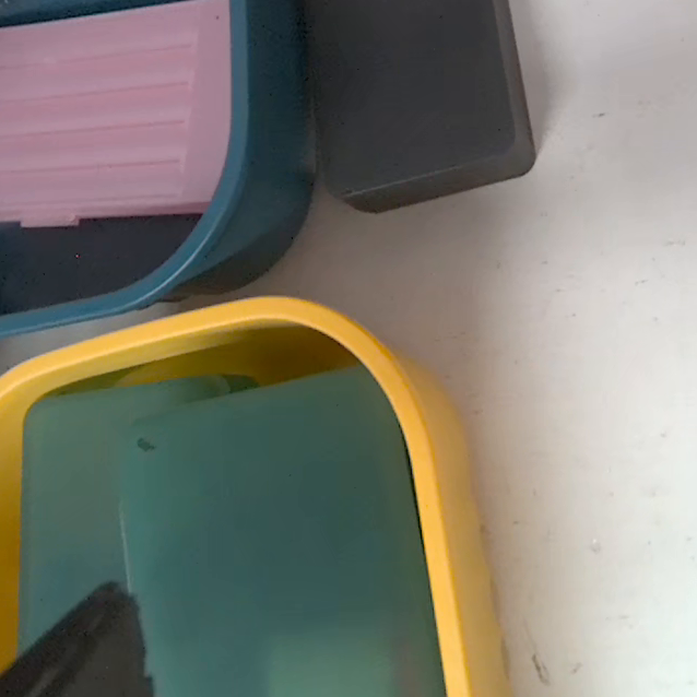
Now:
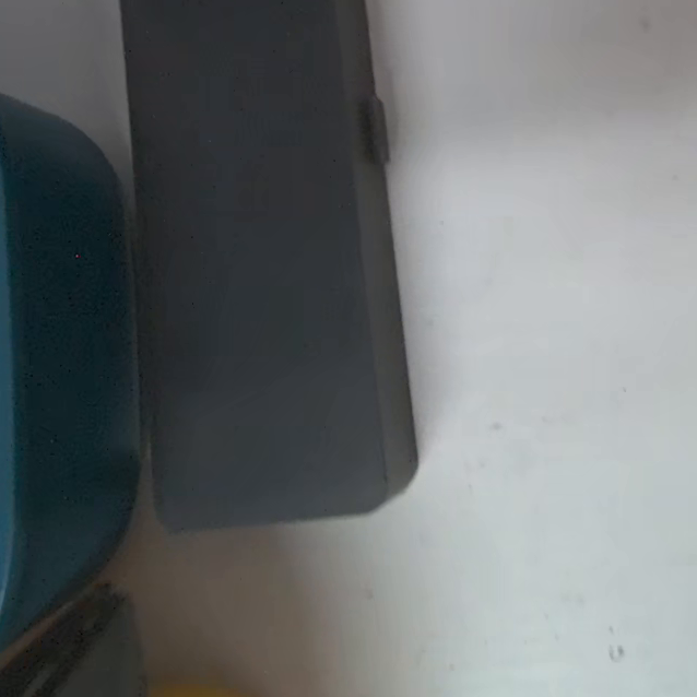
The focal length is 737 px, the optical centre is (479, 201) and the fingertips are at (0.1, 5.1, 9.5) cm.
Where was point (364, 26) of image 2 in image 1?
out of view
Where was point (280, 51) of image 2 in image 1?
out of view
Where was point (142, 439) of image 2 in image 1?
[309, 165]
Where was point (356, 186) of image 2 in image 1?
out of view
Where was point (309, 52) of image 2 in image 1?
out of view
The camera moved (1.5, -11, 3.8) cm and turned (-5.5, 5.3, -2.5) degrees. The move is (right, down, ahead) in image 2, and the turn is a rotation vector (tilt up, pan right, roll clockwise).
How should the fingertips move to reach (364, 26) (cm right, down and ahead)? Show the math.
In image 1: out of view, so can't triangulate
Depth by eye ~ 22.1 cm
Right of the camera ~ -3.5 cm
Down from the camera ~ -4.9 cm
Offset = (right, down, depth) - fingertips = (-3.5, -4.9, 22.1) - (0.1, 5.1, 9.5) = (-3.6, -10.0, 12.6) cm
Between the fingers? no
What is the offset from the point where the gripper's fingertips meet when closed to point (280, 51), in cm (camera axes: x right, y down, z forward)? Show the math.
In image 1: out of view, so can't triangulate
Depth by eye ~ 20.8 cm
Right of the camera ~ -5.6 cm
Down from the camera ~ -4.0 cm
Offset = (right, down, depth) - fingertips = (-5.6, -4.0, 20.8) - (0.1, 5.1, 9.5) = (-5.7, -9.1, 11.3) cm
Between the fingers? no
